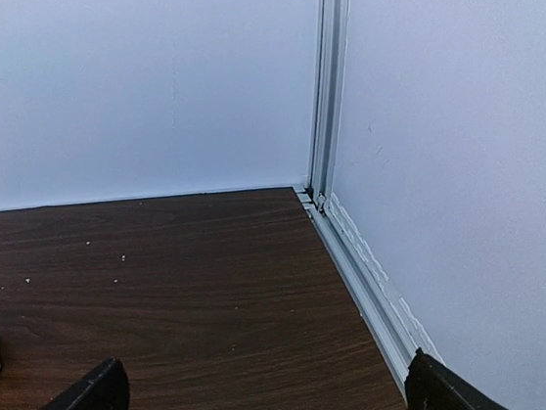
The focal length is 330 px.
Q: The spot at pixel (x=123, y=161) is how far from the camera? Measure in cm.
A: Close to 43.3 centimetres.
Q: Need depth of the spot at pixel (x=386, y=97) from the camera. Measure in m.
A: Its depth is about 0.316 metres.
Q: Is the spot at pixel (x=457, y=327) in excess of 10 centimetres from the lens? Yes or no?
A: yes
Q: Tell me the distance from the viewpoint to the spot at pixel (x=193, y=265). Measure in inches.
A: Roughly 12.7 inches from the viewpoint.
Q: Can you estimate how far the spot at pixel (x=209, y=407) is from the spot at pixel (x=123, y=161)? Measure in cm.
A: About 35.3 centimetres.
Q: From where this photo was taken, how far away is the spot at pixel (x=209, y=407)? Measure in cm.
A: I'd say 19.4 centimetres.
